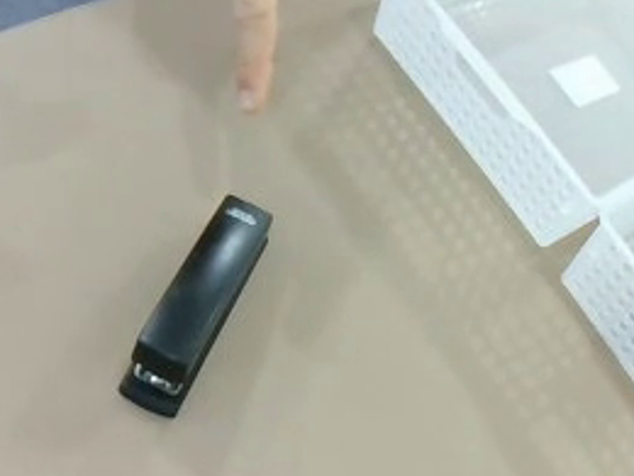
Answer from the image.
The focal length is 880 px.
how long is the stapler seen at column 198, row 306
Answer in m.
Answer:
The longest visible dimension of the stapler seen at column 198, row 306 is 0.119 meters.
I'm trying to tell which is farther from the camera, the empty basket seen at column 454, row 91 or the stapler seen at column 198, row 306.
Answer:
Measured from the camera, the farther of the empty basket seen at column 454, row 91 and the stapler seen at column 198, row 306 is the empty basket.
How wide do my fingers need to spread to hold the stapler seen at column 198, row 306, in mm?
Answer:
In reality, the stapler seen at column 198, row 306 is 32 millimeters wide.
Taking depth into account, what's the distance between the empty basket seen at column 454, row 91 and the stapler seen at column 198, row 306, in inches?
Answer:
The distance of the empty basket seen at column 454, row 91 from the stapler seen at column 198, row 306 is about 9.2 inches.
